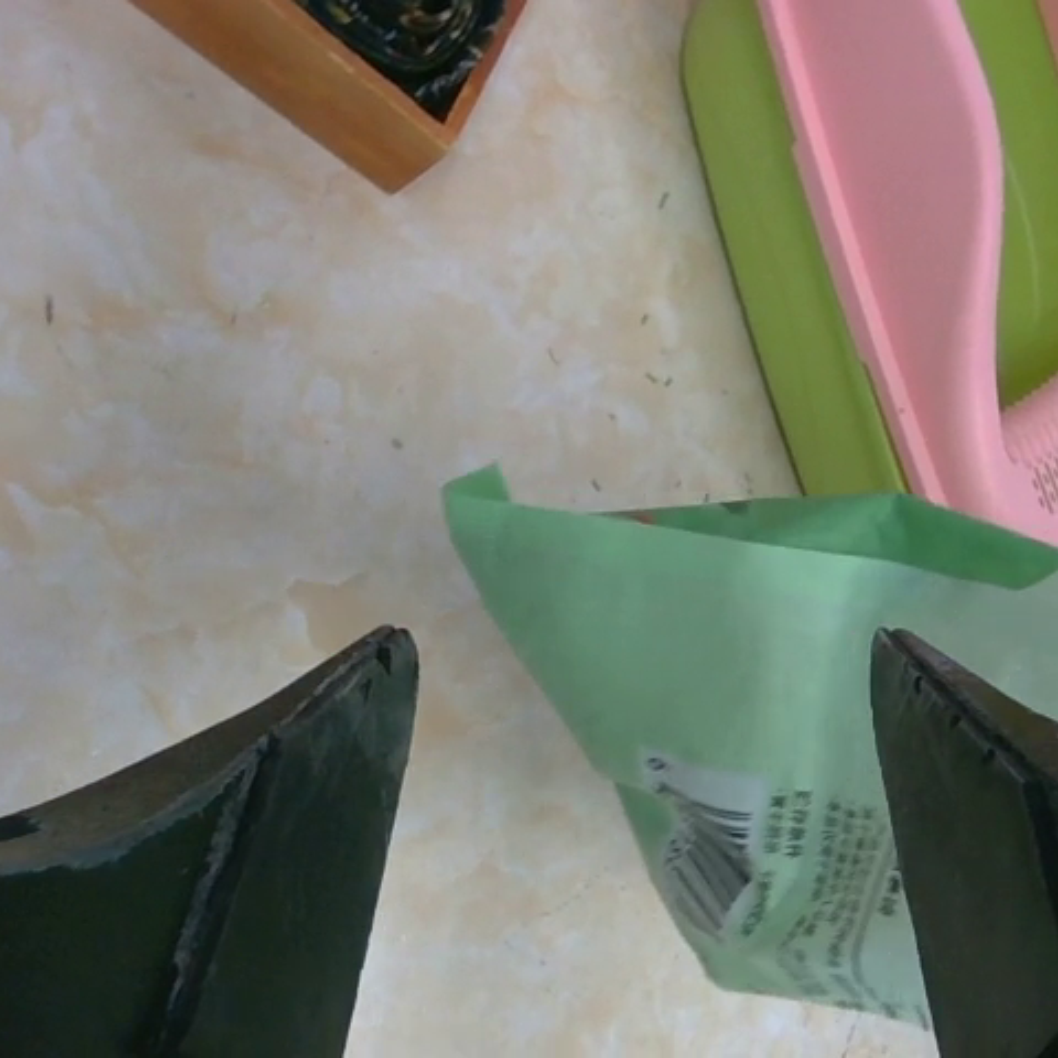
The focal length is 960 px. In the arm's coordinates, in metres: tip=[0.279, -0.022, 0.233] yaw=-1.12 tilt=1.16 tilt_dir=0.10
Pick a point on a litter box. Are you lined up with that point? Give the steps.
Litter box: at (933, 133)
Where the gripper would land if lowered straight down: (234, 671)
Error right in the image ≈ 0.220 m
Error up in the image ≈ 0.218 m
Image right, in the arm's axes = (cos(yaw), sin(yaw)) = (cos(-1.12), sin(-1.12)) = (0.436, -0.900)
Image up, in the arm's axes = (-sin(yaw), cos(yaw)) = (0.900, 0.436)
Move = error right × image right + error up × image up = 0.220 × (0.436, -0.900) + 0.218 × (0.900, 0.436) = (0.292, -0.103) m
Goal = tip + move = (0.279, -0.022) + (0.292, -0.103) = (0.571, -0.125) m
Length of the move = √(0.292² + (-0.103)²) = 0.310 m
Lined up (within 0.02 m)? 0.310 ≥ 0.02, so no
